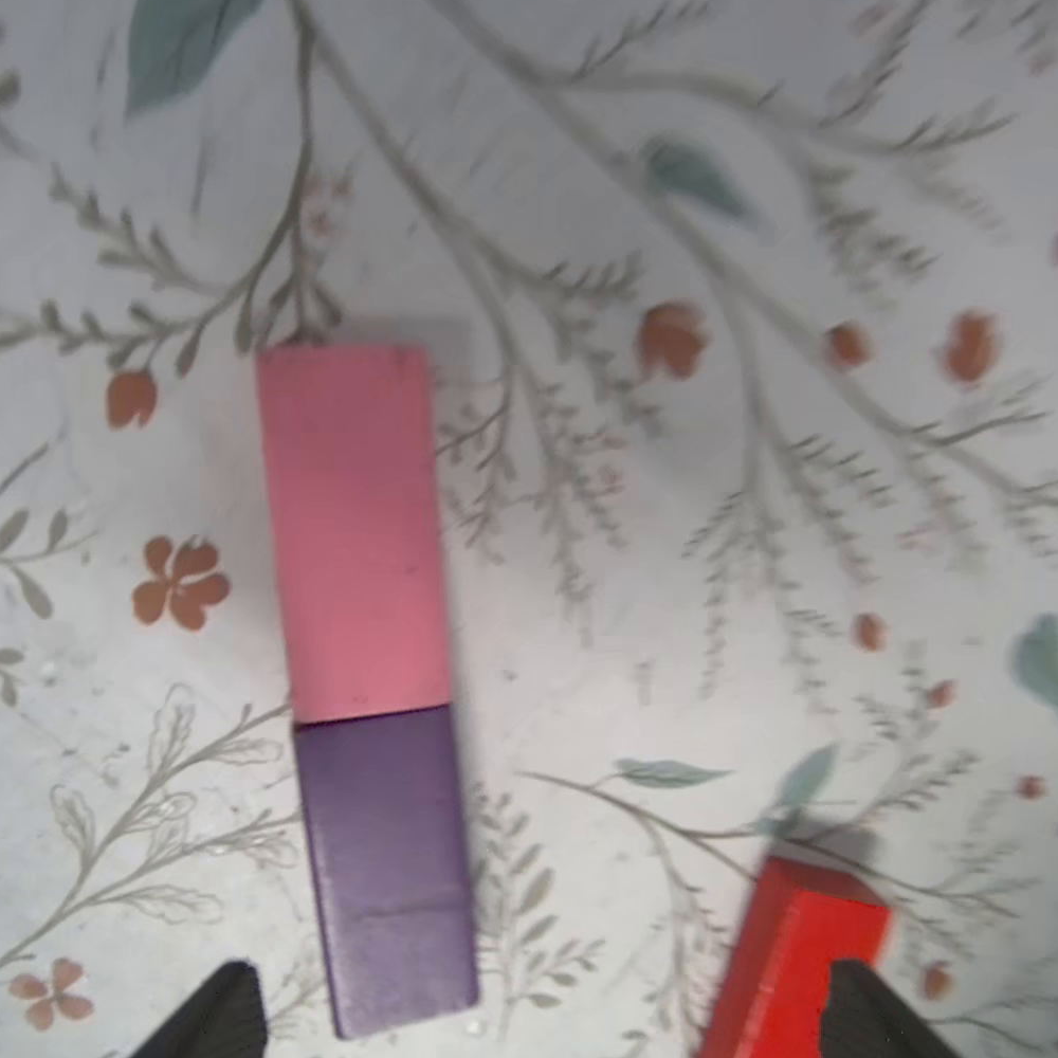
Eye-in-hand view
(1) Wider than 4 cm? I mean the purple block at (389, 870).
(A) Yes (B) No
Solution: B
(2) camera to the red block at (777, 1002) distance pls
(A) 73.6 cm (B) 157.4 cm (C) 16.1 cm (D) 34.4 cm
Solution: C
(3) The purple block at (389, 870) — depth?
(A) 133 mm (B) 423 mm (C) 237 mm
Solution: A
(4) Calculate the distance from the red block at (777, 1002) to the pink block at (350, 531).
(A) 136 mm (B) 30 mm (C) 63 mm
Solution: A
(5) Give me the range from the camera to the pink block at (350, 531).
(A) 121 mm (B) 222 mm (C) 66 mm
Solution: A
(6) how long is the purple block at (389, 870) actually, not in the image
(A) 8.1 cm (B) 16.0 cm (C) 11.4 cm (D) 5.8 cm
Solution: D
